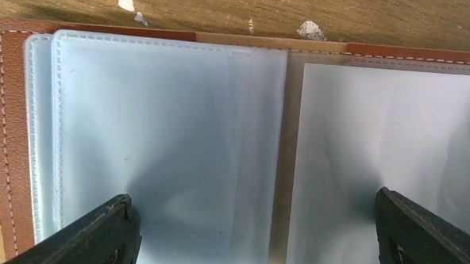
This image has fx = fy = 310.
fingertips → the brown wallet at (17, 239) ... 7.6 centimetres
